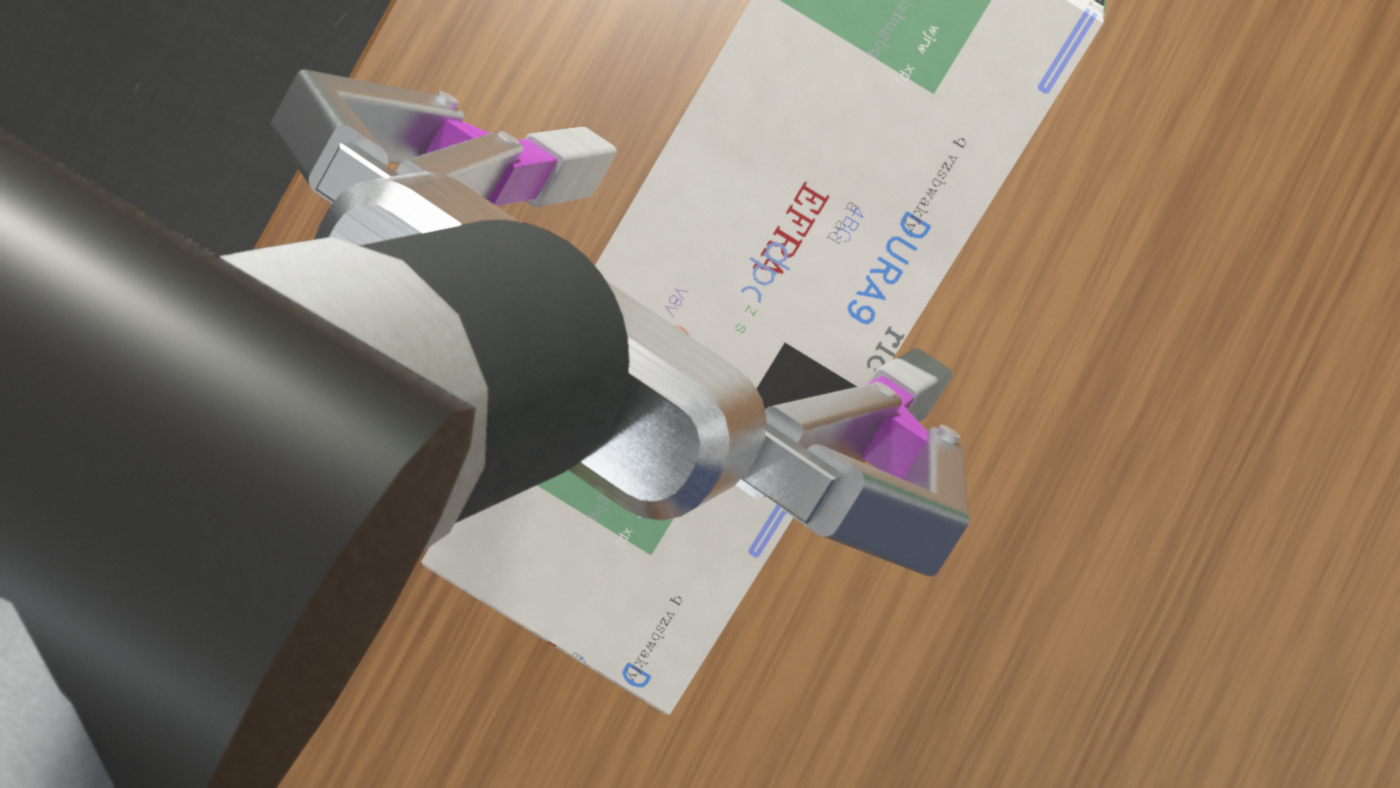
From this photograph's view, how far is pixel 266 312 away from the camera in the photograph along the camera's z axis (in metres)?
0.34

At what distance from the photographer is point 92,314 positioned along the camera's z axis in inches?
12.79

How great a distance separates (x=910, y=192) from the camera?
0.59 m

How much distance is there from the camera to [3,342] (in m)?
0.32

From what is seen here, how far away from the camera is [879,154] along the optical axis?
58.9 centimetres

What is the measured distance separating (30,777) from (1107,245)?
2.135 ft

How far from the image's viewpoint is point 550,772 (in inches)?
35.41

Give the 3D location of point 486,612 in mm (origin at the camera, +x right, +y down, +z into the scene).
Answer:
(-67, 68, 907)

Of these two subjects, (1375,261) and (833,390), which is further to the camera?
(1375,261)

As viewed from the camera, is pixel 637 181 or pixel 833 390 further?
pixel 637 181

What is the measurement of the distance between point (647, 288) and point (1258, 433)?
14.57 inches

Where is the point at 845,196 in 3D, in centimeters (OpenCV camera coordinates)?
(3.0, -4.0, 59.2)

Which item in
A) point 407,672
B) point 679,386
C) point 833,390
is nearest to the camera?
point 679,386

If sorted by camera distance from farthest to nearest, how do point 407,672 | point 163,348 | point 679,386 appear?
point 407,672 → point 679,386 → point 163,348

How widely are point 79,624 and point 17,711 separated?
1.2 cm

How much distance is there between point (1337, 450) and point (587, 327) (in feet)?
1.68

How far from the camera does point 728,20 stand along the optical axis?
940 millimetres

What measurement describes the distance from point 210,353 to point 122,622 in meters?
0.03

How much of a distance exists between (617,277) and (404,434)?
0.28 m

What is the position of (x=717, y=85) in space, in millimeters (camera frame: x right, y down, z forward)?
(4, -63, 590)

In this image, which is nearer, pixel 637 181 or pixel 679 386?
pixel 679 386

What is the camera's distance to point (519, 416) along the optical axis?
0.43 metres

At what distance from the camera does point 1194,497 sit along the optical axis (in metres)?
0.92
